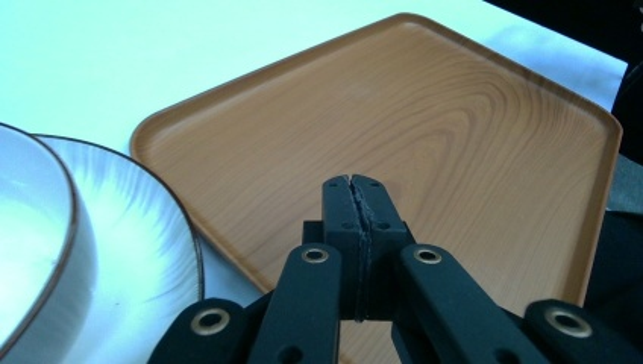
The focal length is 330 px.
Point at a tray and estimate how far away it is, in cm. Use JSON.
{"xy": [398, 105], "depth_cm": 29.2}
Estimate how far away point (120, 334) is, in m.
0.138
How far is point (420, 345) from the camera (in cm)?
6.6
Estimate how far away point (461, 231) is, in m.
0.214
